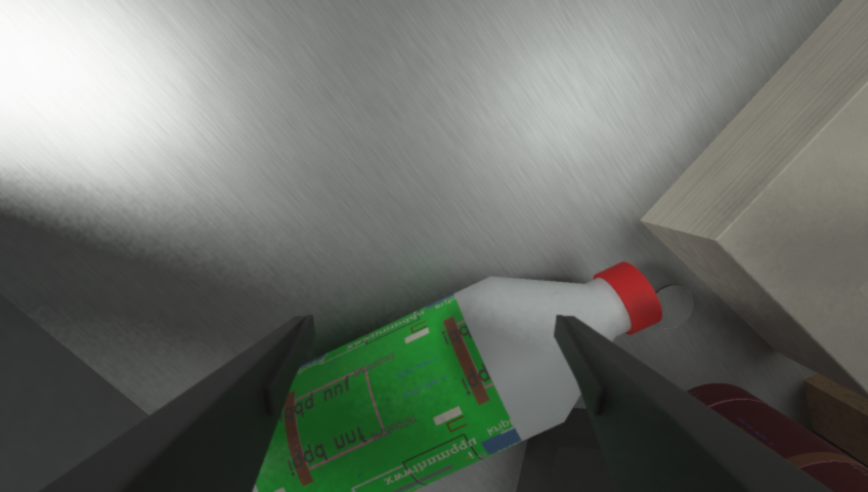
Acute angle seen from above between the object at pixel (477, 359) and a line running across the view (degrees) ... 25
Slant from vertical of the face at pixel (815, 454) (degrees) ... 1
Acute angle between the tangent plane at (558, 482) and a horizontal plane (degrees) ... 0
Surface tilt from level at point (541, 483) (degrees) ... 90
